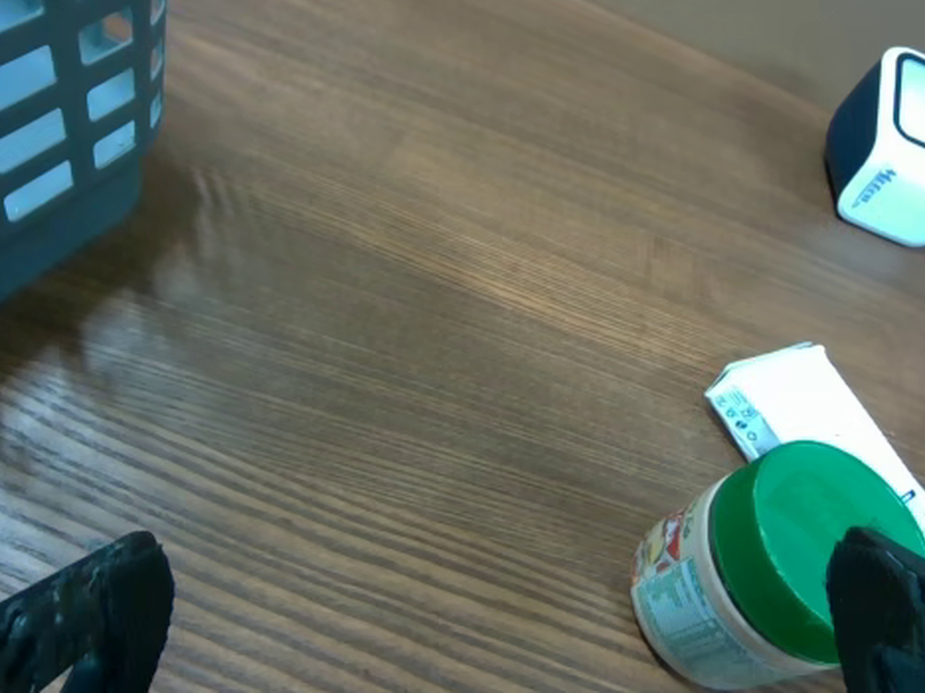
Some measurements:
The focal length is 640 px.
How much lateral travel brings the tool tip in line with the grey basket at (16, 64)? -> Roughly 13 cm left.
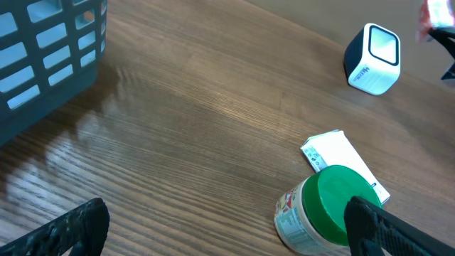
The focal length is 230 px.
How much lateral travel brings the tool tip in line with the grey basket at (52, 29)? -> Roughly 13 cm left.
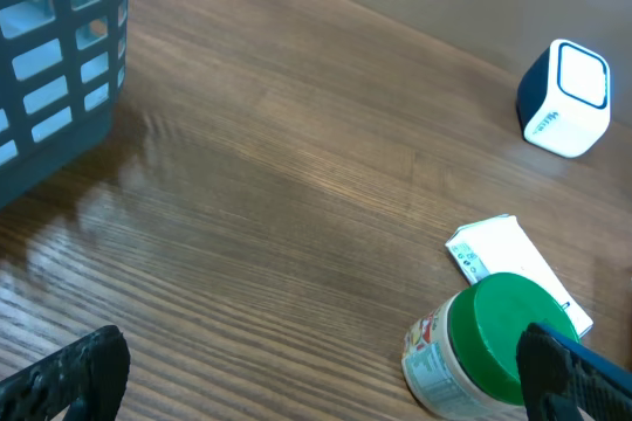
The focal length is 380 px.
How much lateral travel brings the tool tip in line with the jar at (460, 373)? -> Roughly 7 cm right.
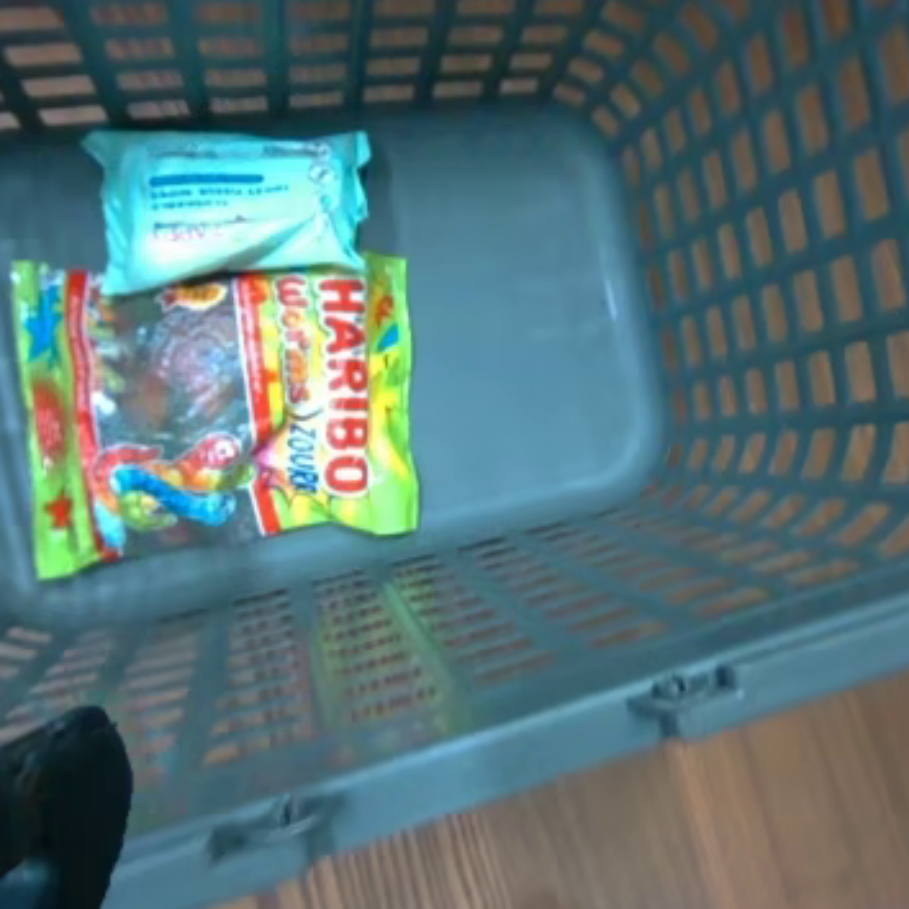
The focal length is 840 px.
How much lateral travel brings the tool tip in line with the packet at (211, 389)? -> Roughly 16 cm left.
